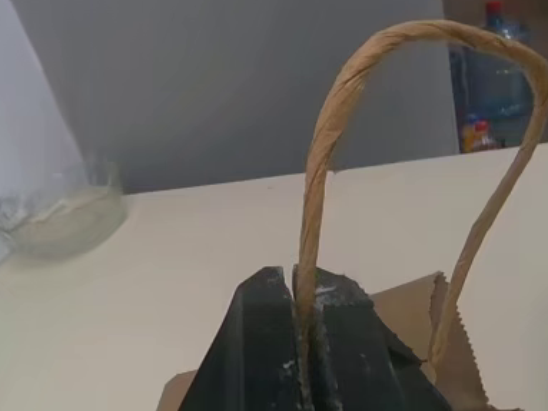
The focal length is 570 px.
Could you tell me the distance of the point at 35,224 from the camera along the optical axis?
2.056 feet

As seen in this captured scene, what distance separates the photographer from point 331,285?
0.081 metres

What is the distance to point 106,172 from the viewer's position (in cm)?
75.7

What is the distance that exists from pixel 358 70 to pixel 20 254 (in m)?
0.673

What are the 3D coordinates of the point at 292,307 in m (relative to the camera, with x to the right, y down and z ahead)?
(0.002, 0.014, 0.075)

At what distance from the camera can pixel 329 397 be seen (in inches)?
2.47

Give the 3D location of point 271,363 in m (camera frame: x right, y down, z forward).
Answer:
(0.000, 0.018, 0.066)

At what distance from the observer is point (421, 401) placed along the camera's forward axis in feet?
0.206

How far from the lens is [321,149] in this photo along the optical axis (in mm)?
85

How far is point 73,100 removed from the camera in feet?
2.698

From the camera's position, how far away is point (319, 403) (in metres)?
0.065

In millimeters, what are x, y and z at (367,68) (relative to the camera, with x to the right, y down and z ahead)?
(13, -19, 80)

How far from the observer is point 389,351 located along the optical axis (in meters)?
0.069
